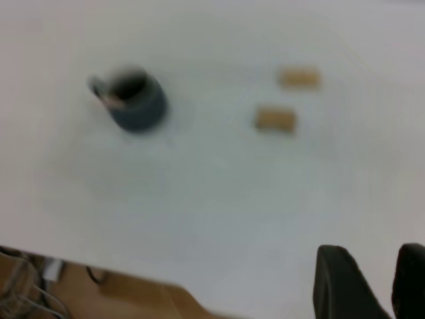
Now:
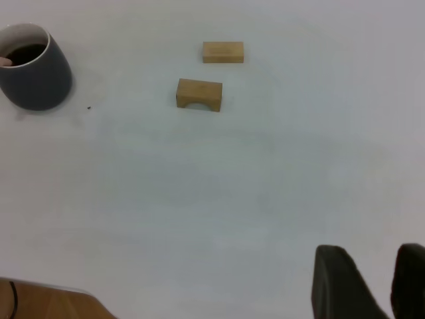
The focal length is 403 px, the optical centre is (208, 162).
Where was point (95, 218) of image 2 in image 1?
[188, 228]
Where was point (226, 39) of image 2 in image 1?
[302, 62]
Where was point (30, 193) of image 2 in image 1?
[139, 204]
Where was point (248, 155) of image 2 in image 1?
[318, 176]
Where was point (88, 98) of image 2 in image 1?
[181, 121]
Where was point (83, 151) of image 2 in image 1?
[178, 169]
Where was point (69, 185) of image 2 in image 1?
[168, 198]
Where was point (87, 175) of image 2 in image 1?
[182, 190]
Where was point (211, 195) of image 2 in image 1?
[284, 212]
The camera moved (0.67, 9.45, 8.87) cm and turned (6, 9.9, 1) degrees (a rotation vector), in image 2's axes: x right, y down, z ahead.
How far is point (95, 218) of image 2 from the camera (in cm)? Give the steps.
Same point in image 1: (188, 228)
Lens distortion: small
Corrected for the turn = (188, 228) rotated by (-6, -9.9, -1) degrees = (117, 276)
Parallax in y = 276 - 218 = 58 px
Pixels from centre = 276 - 162 = 114 px
Depth = (focal length * move down - pixels from centre * move ahead) / parallax = (403 * 9.45 - 114 * 8.87) / 58 = (3808.35 - 1011.18) / 58 = 2797.17 / 58 = 48.2 cm
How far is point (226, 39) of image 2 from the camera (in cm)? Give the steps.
Same point in image 1: (302, 62)
Lens distortion: small
Corrected for the turn = (302, 62) rotated by (-6, -9.9, -1) degrees = (228, 107)
Parallax in y = 107 - 39 = 68 px
Pixels from centre = 107 - 162 = -55 px
Depth = (focal length * move down - pixels from centre * move ahead) / parallax = (403 * 9.45 - (-55) * 8.87) / 68 = (3808.35 - (-487.85)) / 68 = 4296.2 / 68 = 63.2 cm
